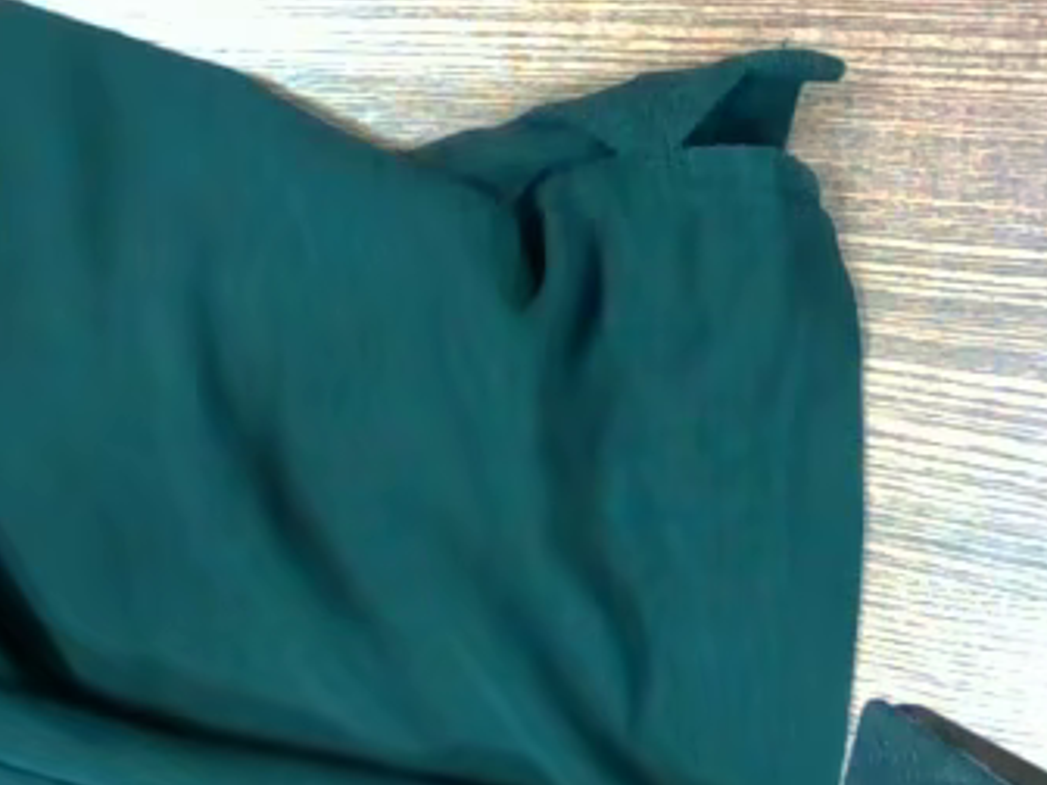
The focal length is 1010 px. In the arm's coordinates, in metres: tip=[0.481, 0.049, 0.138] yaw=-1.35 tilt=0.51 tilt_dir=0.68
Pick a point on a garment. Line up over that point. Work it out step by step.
Garment: at (123, 422)
Going straight down, the gripper lands at: (540, 541)
Offset right in the picture: about -0.108 m
Offset up in the picture: about 0.026 m
Picture right, in the arm's axes = (cos(yaw), sin(yaw)) = (cos(-1.35), sin(-1.35)) = (0.219, -0.976)
Picture up, in the arm's axes = (-sin(yaw), cos(yaw)) = (0.976, 0.219)
Move = offset right * picture right + offset up * picture up = -0.108 * (0.219, -0.976) + 0.026 * (0.976, 0.219) = (0.002, 0.111) m
Goal = tip + move = (0.481, 0.049) + (0.002, 0.111) = (0.483, 0.160) m
Distance to move = sqrt(0.002^2 + 0.111^2) = 0.111 m
Lined up already (within 0.02 m)? 0.111 >= 0.02, so no
